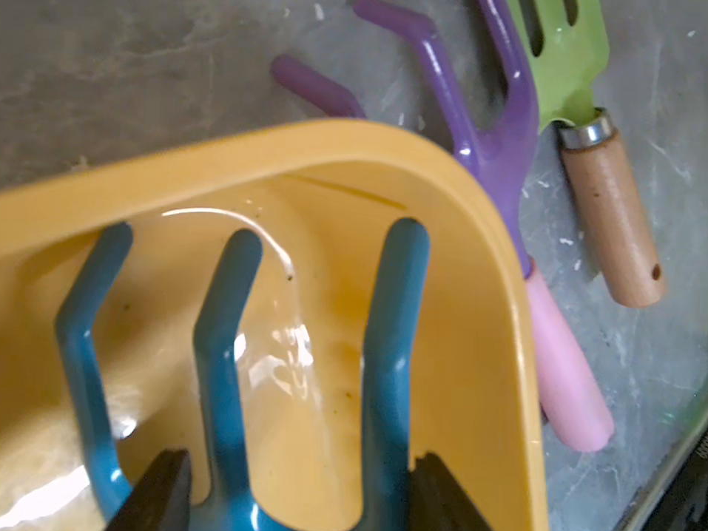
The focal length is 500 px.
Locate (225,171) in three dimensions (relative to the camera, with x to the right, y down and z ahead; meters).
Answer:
(-0.016, -0.011, 0.060)

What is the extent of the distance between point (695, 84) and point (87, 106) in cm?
33.9

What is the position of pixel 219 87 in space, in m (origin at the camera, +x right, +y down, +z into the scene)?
(-0.036, -0.044, 0.123)

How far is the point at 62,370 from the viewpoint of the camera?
0.359ft

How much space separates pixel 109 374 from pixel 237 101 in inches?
2.86

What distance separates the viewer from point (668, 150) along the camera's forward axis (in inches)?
11.82

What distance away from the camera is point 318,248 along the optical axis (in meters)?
0.14

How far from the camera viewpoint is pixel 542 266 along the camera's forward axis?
0.24 metres

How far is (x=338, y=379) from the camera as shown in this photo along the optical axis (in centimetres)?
15.9

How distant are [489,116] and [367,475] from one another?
0.15 meters

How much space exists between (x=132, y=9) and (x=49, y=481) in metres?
0.11

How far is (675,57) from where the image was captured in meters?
0.29

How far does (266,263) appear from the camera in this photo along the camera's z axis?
5.48 inches

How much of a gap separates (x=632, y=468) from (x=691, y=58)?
227mm

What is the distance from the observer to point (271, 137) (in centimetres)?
6.3

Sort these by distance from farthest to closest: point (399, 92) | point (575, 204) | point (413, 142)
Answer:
point (575, 204)
point (399, 92)
point (413, 142)

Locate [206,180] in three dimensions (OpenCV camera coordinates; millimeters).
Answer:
(-18, -10, 58)

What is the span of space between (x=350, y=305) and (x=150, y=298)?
0.06 m

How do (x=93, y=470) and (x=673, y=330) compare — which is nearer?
(x=93, y=470)

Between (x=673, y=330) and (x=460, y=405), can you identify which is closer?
(x=460, y=405)

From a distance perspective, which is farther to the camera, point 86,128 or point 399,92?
point 399,92

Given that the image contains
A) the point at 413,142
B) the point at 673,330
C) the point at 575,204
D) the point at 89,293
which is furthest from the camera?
the point at 673,330

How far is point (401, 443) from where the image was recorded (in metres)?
0.09
